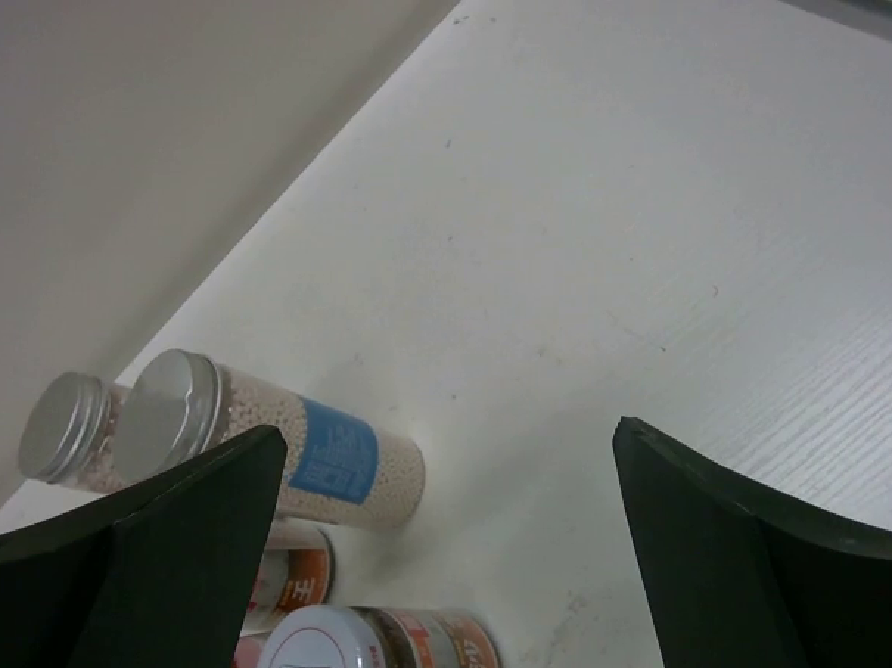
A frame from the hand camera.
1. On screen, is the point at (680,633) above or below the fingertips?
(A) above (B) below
(B) below
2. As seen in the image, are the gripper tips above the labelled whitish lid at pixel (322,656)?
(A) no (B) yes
(B) yes
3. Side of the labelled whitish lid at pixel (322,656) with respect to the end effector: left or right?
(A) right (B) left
(B) left
